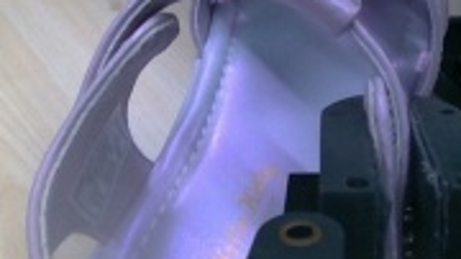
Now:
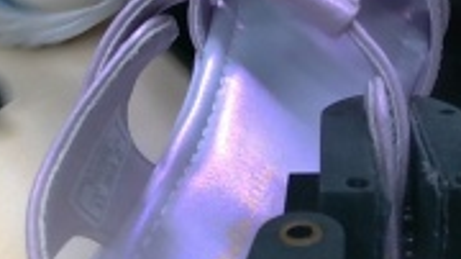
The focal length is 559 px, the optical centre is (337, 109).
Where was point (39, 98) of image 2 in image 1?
out of view
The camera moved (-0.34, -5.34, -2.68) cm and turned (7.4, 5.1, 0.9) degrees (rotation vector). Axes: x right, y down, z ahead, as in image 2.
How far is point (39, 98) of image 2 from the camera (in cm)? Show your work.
In image 1: out of view, so can't triangulate
Depth by eye: about 32.0 cm
